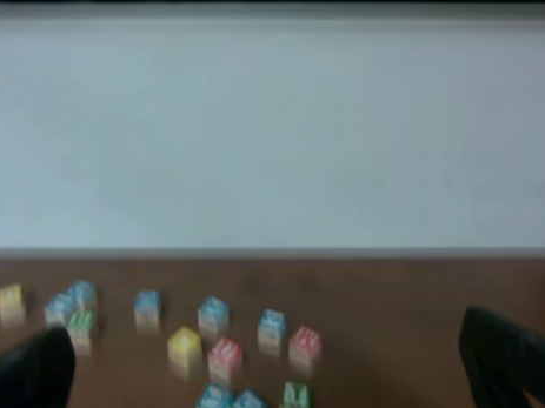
Is the breadth of the yellow cube @ column 184, row 342 smaller than 7 centimeters?
=> Yes.
How long is the yellow cube @ column 184, row 342 physically? Report lengths in cm. Answer in a sentence.
=> The span of the yellow cube @ column 184, row 342 along its longest direction is 5.6 centimeters.
Please determine how far apart the block @ column 215, row 400 and the yellow cube @ column 184, row 342 are. Report lengths in cm. Answer in a sentence.
=> The Euclidean distance from the block @ column 215, row 400 to the yellow cube @ column 184, row 342 measures 8.7 centimeters.
Tell me how far into the scene the block @ column 215, row 400 sits, measured from the camera. Report lengths in cm. Answer in a sentence.
=> From the look of it, the block @ column 215, row 400 is 39.6 centimeters from the camera.
